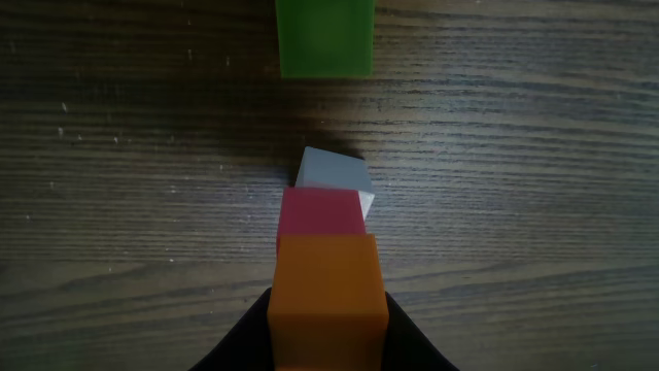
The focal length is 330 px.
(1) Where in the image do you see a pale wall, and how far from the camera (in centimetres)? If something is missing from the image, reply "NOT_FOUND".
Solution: NOT_FOUND
(2) From where this photo was taken, how far away is the orange cube near x=328, y=288? No need to be exact. Tell me briefly. If something is missing from the image, reply "NOT_FOUND".
Solution: It's about 8 centimetres away.
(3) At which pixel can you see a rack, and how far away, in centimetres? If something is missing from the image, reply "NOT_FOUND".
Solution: NOT_FOUND
(4) distance from camera to the point at x=94, y=43? No need to be exact. Tell me briefly.
Solution: 11 centimetres.
(5) Point to a red cube, then give the depth in centimetres. If something is missing from the image, reply "NOT_FOUND".
Solution: x=322, y=214, 10 centimetres
